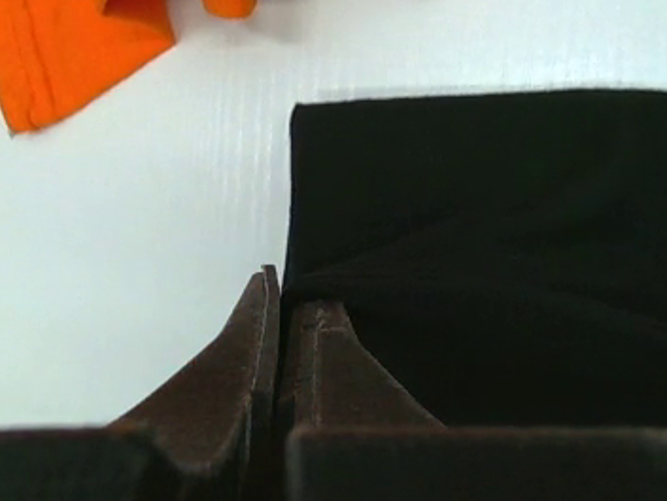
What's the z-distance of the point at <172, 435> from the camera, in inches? about 3.0 in
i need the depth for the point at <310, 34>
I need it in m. about 0.212 m
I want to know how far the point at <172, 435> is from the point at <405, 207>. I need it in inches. about 5.0 in
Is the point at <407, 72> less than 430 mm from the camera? yep
